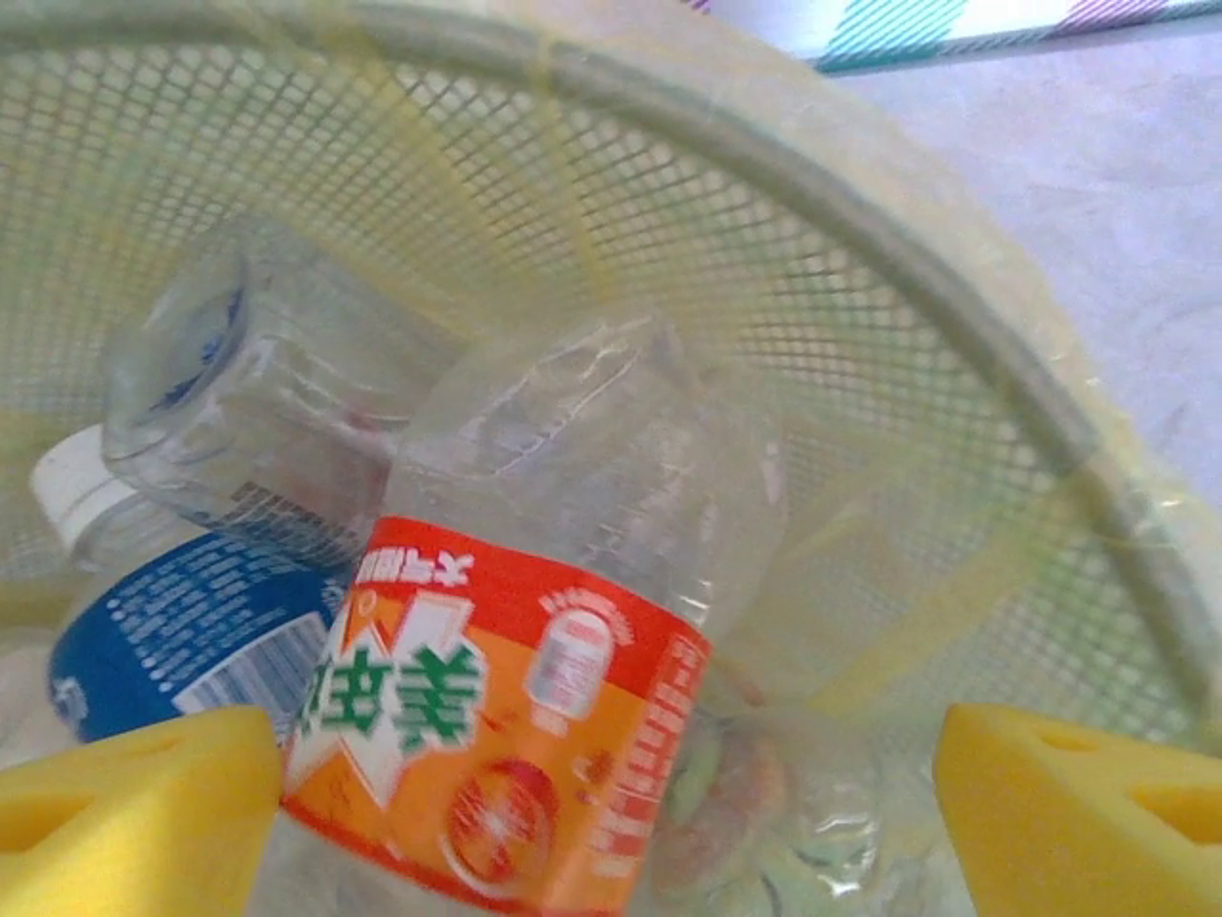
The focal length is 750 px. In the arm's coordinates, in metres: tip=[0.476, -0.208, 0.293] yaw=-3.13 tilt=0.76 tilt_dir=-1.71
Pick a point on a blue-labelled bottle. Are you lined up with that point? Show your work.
Blue-labelled bottle: at (174, 639)
Going straight down, the gripper lands at: (595, 738)
Offset right in the image ≈ -0.073 m
Offset up in the image ≈ 0.016 m
Image right, in the arm's axes = (cos(yaw), sin(yaw)) = (cos(-3.13), sin(-3.13)) = (-1.000, -0.012)
Image up, in the arm's axes = (-sin(yaw), cos(yaw)) = (0.012, -1.000)
Move = offset right * image right + offset up * image up = -0.073 * (-1.000, -0.012) + 0.016 * (0.012, -1.000) = (0.073, -0.015) m
Goal = tip + move = (0.476, -0.208) + (0.073, -0.015) = (0.549, -0.223) m
Distance to move = sqrt(0.073^2 + (-0.015)^2) = 0.075 m
Lined up (within 0.02 m)? 0.075 >= 0.02, so no
